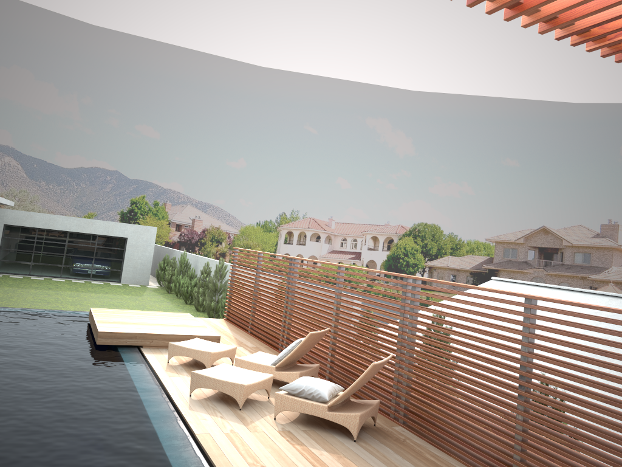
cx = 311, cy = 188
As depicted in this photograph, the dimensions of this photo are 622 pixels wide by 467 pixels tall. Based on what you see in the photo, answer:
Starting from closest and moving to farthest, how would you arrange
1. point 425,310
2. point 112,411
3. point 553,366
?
point 112,411 < point 425,310 < point 553,366

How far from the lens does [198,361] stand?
8314 mm

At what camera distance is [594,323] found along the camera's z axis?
12.1 meters

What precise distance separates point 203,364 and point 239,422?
2577 millimetres

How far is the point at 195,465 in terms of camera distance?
457 cm

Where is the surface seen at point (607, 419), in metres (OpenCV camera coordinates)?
(2.31, 1.80, 4.18)

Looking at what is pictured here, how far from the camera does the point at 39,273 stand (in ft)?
77.7

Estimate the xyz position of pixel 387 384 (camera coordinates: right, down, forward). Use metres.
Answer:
(0.95, 2.44, 6.68)

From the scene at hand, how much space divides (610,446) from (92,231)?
23.9m

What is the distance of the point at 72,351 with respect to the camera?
8.02 metres

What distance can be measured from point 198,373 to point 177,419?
87 cm

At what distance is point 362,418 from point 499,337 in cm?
170

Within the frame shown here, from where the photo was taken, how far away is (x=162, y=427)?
5.35 metres

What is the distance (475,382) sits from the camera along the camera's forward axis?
5381 mm

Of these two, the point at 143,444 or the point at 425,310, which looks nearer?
the point at 143,444

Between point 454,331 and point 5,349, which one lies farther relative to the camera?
point 5,349

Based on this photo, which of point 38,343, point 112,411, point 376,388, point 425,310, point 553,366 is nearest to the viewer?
point 112,411

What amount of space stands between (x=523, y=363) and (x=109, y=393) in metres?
4.56

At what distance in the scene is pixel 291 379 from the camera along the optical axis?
7.16 meters

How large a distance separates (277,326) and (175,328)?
6.00 ft

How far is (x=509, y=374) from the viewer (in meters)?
5.07

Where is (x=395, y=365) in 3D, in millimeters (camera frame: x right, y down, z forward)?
(1035, 2172, 6602)

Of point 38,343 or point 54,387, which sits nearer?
point 54,387
